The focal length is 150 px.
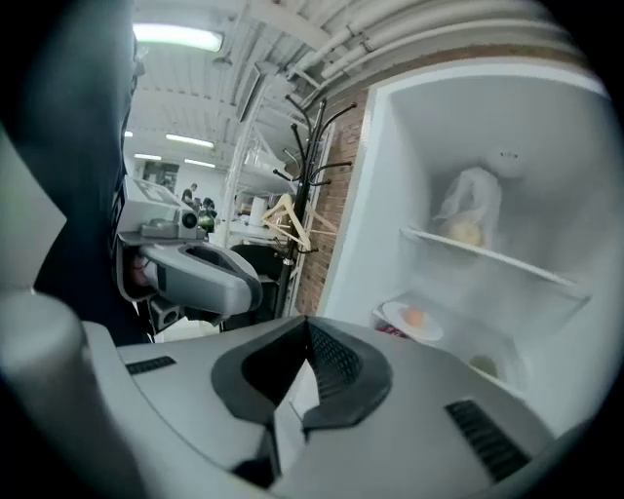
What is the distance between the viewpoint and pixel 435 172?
0.313 m

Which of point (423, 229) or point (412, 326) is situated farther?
point (423, 229)

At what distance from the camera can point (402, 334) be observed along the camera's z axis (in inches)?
13.02

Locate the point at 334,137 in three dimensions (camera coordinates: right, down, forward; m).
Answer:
(0.199, -0.915, 1.078)

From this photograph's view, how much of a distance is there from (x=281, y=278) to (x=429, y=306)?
0.641 meters

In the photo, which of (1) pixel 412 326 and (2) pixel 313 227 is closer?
(1) pixel 412 326

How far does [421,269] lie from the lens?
0.459 meters

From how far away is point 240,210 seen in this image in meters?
2.320

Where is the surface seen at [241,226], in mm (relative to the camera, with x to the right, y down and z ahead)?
(-542, -151, 1078)

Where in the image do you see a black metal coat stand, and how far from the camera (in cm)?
(313, 146), 55.1 cm

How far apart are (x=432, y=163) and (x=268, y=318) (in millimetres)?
1269

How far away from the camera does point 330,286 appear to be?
24.9 centimetres

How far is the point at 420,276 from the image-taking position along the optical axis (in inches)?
18.04

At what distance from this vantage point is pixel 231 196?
0.771 m

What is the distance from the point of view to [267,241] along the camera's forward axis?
100.4 cm

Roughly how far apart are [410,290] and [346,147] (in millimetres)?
1049

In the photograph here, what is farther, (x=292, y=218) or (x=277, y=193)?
(x=277, y=193)

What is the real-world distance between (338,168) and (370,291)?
3.340 feet
